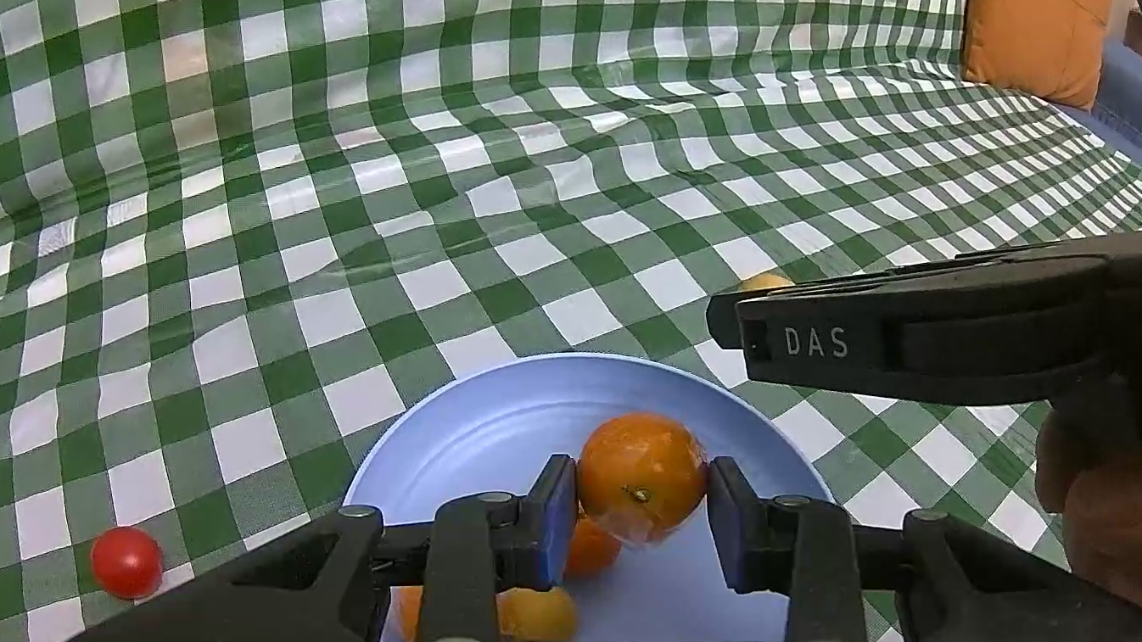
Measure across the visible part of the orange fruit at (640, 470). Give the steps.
True span: about 3.1 cm
Edges: (640, 412), (640, 542)
Apparent span = 542 - 412 = 130 px
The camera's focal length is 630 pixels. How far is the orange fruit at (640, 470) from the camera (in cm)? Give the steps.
Depth = focal length * true span / apparent span = 630 * 3.1 / 130 = 15.0 cm
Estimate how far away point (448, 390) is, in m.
0.260
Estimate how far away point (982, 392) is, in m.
0.096
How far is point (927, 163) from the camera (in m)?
0.596
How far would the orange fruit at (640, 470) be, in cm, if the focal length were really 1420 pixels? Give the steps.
Depth = focal length * true span / apparent span = 1420 * 3.1 / 130 = 33.9 cm
